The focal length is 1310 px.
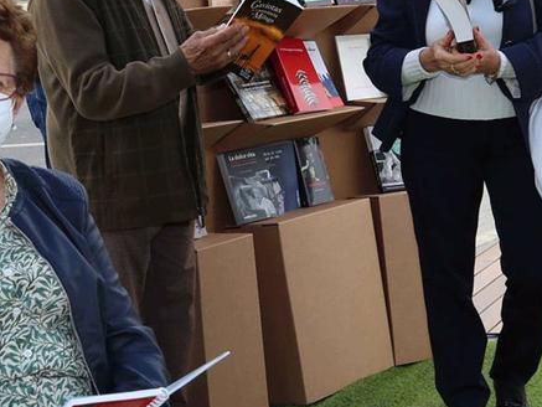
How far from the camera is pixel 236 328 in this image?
15.1ft

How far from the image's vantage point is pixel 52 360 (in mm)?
2612

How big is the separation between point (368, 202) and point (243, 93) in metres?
0.83

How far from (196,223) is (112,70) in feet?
3.27

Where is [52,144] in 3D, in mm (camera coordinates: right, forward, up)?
(-690, 4097, 186)

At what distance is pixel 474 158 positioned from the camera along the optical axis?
4203 mm

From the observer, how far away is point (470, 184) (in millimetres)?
4244

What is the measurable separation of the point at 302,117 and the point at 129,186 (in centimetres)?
99

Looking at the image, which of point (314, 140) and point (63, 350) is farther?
point (314, 140)

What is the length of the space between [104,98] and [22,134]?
409 inches

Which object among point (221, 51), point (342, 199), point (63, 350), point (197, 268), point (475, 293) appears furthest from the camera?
point (475, 293)

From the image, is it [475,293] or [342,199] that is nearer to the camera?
[342,199]

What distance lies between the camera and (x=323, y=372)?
4.93 meters

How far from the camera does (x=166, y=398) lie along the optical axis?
2476 millimetres

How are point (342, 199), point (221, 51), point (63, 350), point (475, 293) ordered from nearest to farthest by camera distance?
1. point (63, 350)
2. point (221, 51)
3. point (342, 199)
4. point (475, 293)

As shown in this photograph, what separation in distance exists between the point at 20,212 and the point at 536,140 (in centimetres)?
191

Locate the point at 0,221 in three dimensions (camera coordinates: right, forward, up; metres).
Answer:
(-0.56, 2.66, -0.04)

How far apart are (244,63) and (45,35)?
593 mm

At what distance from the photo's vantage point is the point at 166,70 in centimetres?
374

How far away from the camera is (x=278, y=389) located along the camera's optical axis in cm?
491

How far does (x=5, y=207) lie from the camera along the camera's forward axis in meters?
2.68

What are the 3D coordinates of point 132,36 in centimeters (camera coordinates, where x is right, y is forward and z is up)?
(-42, 392, 50)

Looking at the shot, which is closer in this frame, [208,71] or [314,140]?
[208,71]
